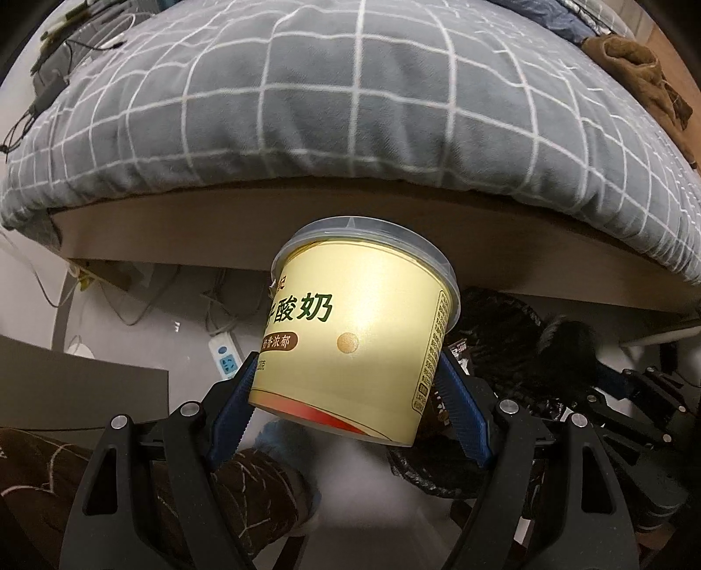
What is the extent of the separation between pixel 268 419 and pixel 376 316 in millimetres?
525

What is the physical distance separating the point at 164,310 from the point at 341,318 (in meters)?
0.68

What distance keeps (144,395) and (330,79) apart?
619mm

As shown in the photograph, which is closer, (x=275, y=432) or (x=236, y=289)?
(x=275, y=432)

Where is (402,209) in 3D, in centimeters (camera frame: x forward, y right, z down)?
(19.1, 4.1, -5.8)

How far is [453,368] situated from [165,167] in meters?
0.19

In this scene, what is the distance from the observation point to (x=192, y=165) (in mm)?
130

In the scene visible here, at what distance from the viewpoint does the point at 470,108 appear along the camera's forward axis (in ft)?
0.33

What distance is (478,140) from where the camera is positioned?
10.6 cm

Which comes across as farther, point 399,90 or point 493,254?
point 493,254

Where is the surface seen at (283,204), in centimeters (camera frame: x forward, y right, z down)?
(19.7, -5.0, -6.5)

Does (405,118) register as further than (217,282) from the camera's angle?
No

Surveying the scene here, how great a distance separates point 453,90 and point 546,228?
15.0cm

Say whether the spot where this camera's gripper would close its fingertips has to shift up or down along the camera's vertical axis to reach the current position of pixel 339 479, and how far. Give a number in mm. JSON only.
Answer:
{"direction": "down", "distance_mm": 360}

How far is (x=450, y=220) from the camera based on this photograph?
0.644 ft

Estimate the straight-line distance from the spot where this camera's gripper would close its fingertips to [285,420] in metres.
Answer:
0.44

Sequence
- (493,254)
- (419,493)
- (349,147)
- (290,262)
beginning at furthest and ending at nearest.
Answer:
(419,493)
(493,254)
(349,147)
(290,262)

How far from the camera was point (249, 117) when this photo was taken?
0.11 meters

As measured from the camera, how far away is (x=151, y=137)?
113mm

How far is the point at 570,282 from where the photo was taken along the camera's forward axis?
269mm

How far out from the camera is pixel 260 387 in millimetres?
81

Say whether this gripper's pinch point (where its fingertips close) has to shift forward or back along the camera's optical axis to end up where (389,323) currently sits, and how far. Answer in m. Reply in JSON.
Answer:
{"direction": "back", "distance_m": 0.050}

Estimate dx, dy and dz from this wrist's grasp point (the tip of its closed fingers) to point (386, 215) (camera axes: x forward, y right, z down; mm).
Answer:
(70, 30, -90)

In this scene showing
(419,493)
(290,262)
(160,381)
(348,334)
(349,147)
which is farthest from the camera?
(160,381)

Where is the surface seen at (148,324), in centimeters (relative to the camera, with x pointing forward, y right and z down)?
(56.1, -52.2, 9.5)

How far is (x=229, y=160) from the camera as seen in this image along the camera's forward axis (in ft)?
0.43

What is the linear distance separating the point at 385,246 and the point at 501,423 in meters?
0.07
